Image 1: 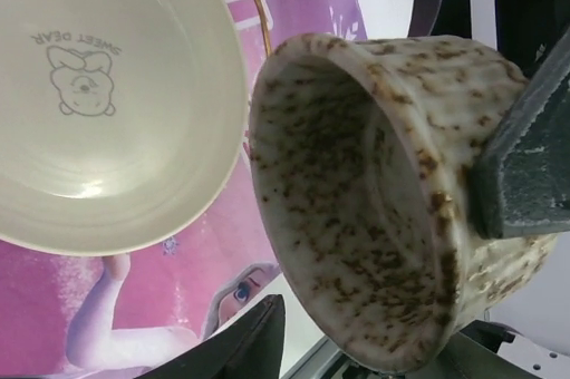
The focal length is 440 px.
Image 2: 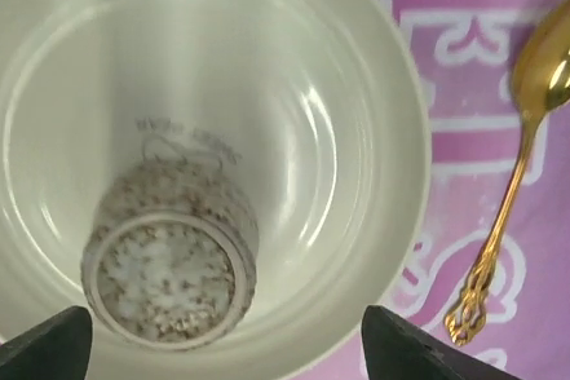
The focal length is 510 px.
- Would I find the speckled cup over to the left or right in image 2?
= left
